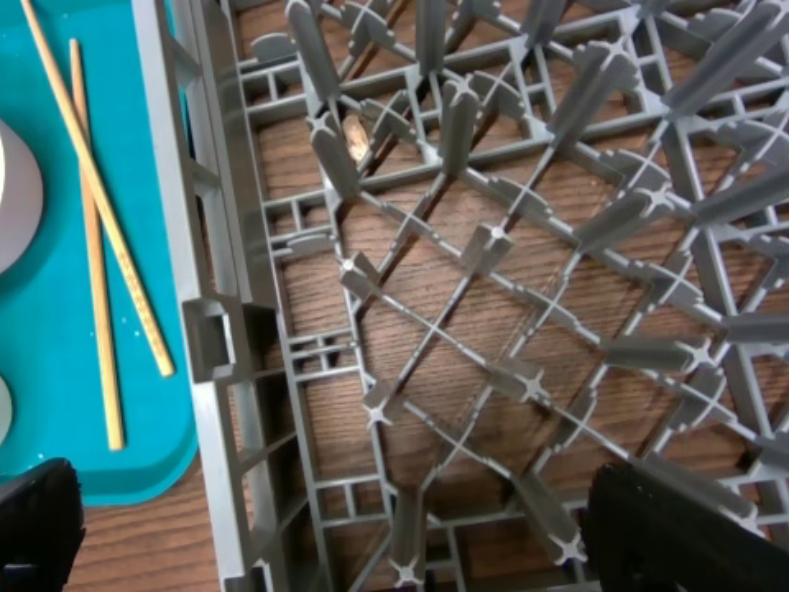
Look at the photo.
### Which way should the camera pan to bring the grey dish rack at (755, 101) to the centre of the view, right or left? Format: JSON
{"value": "right"}

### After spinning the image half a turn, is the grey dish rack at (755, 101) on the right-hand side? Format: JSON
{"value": "no"}

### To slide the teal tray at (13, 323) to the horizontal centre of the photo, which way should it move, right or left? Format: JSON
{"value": "right"}

